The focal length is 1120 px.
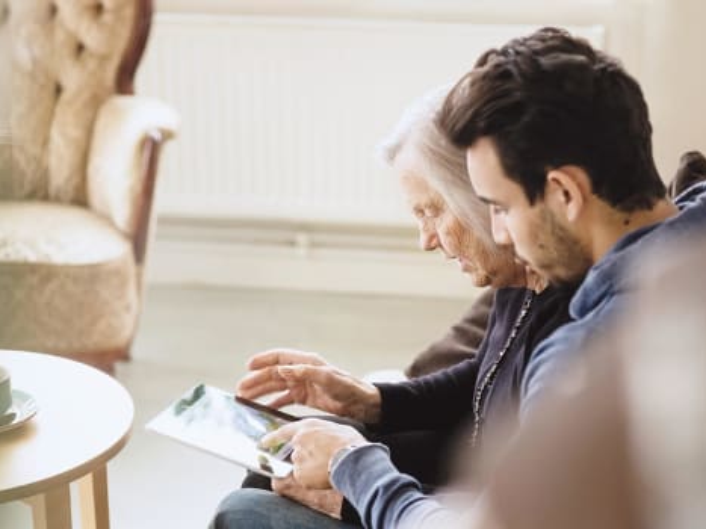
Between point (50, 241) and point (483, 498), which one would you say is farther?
point (50, 241)

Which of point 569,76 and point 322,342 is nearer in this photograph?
point 569,76

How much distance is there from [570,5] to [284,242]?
3.64ft

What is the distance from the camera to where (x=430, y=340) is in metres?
3.14

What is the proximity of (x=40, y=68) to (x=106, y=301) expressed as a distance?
2.29 ft

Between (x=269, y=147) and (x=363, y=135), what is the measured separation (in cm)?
28

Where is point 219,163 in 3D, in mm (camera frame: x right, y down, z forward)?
(-387, -293, 3268)

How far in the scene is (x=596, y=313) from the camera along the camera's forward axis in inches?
42.7

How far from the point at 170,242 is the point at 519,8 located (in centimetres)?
127

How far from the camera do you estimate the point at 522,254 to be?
121 centimetres

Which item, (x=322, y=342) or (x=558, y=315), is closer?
(x=558, y=315)

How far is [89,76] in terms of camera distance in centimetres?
292

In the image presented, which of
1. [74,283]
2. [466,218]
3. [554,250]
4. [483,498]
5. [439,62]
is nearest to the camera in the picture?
[483,498]

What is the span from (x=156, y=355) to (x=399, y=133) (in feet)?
5.35

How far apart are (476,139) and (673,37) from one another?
1790mm

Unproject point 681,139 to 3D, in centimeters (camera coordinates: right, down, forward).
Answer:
(84, -32, 283)

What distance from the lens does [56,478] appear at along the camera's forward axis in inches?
58.8

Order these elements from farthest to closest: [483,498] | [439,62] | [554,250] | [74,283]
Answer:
1. [439,62]
2. [74,283]
3. [554,250]
4. [483,498]

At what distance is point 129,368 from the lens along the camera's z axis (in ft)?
9.69

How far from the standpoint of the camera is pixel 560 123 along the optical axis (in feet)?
3.77

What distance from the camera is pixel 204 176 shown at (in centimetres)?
330

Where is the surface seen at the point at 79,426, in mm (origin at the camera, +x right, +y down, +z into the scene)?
(-395, 235, 1630)

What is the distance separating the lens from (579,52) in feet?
4.05
